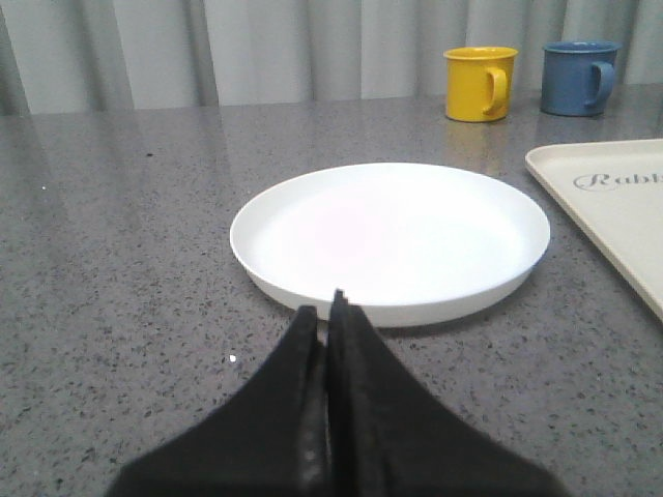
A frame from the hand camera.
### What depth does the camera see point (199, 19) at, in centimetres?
Roughly 66.7 cm from the viewpoint.

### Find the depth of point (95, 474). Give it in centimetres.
The depth is 17.6 cm.

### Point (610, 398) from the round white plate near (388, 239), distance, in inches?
Close to 6.0 in.

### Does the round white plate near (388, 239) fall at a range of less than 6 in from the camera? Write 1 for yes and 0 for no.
0

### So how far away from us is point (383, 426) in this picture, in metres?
It's about 0.066 m away.

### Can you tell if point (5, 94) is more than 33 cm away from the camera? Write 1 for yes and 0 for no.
1

